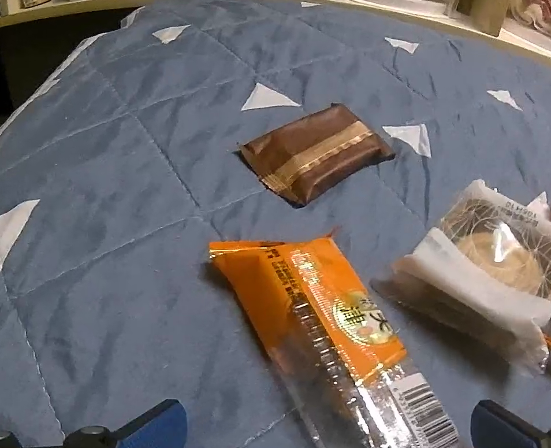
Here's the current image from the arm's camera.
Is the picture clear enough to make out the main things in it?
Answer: Yes, the main things are easy to make out, though the picture is a little soft and grainy.
Camera distance of point (53, 21), in meters? Number only.
Answer: 0.552
Based on this photo, what's the distance between point (259, 386) and the white-wrapped pastry seen at (492, 269), in meters? Number only.
Answer: 0.113
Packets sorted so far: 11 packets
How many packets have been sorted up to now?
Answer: So far, 11 packets have been sorted.
what is distance of the long orange packet seen at (342, 362) to the camera
I need it in meters. Number only.
Answer: 0.139
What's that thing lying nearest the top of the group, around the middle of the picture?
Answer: A small brown sealed packet
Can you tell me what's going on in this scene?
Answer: Several packaged items are lying on a blue quilted cloth scattered with pale triangles. There's a brown packet, a long orange and clear one with a barcode, and a clear and white package holding something round and tan. The dark tips of a gripper poke in along the bottom edge.
Is the white-wrapped pastry seen at (492, 269) or is the brown packet seen at (319, 154) the farther one from the camera?
Answer: brown packet
